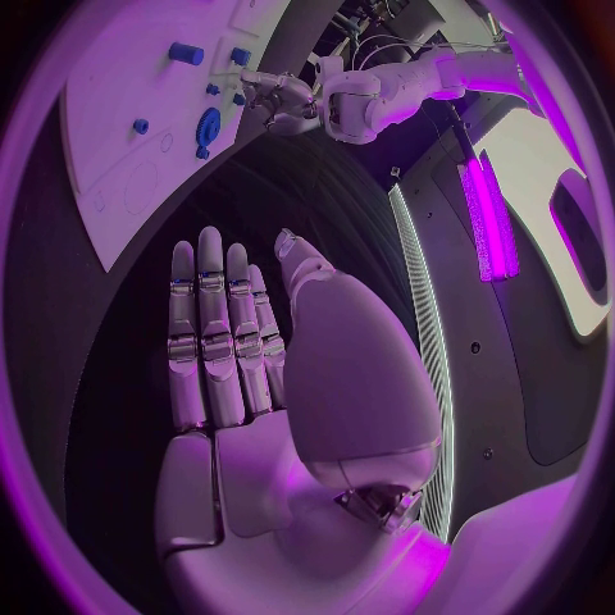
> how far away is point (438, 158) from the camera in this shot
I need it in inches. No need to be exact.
Approximately 59 inches.
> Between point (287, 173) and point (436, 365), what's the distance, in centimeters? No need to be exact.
Roughly 152 centimeters in a straight line.
